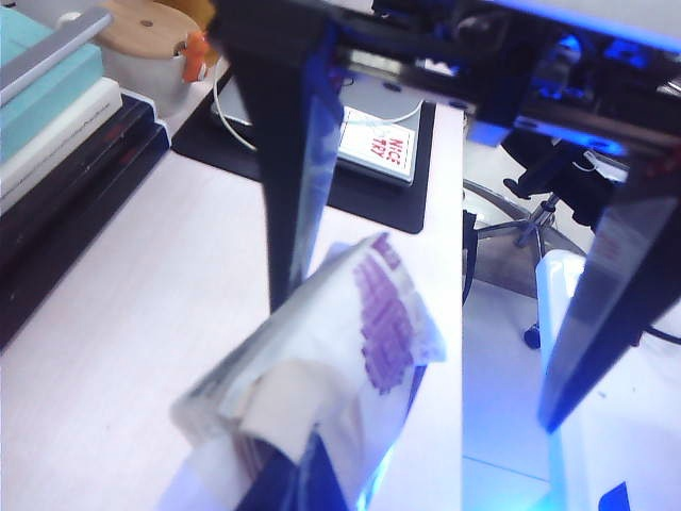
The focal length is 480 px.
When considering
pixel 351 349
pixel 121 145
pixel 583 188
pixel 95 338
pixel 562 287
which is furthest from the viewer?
pixel 583 188

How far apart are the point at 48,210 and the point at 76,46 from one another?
0.452ft

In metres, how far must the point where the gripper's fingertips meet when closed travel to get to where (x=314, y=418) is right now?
0.007

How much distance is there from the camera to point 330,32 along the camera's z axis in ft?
0.403

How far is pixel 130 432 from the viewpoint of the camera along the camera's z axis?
0.304 m

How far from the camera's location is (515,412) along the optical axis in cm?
143.3

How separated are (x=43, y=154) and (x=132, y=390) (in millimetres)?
179

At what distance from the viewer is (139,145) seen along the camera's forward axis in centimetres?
43.3

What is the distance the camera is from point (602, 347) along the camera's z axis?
0.415 ft

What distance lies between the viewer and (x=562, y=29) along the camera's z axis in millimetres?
116

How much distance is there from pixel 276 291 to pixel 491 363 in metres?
1.494

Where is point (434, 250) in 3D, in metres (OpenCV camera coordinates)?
(0.086, -0.006, 0.489)

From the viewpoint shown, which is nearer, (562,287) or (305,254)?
(305,254)

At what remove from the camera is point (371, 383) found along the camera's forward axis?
0.116 meters

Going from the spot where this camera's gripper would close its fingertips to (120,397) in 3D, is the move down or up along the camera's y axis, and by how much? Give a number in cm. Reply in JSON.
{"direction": "down", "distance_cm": 5.4}

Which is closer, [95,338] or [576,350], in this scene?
[576,350]

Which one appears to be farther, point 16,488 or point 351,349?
point 16,488

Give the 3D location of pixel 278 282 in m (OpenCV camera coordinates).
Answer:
(-0.021, 0.008, 0.140)

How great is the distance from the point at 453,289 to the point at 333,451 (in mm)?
374

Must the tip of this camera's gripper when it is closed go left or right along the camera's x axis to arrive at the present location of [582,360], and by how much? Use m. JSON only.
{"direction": "right", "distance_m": 0.071}

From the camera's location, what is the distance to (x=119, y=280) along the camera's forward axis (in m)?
0.371

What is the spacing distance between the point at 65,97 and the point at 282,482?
38.5 cm

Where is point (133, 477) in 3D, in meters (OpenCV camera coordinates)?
(-0.128, 0.131, 0.288)

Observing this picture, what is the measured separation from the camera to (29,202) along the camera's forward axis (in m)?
0.336

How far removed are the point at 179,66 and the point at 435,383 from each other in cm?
37.5

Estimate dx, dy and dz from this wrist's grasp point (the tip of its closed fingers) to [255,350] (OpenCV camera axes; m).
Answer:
(-0.011, -0.017, 0.010)

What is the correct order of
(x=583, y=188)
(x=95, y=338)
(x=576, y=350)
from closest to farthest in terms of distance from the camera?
(x=576, y=350), (x=95, y=338), (x=583, y=188)
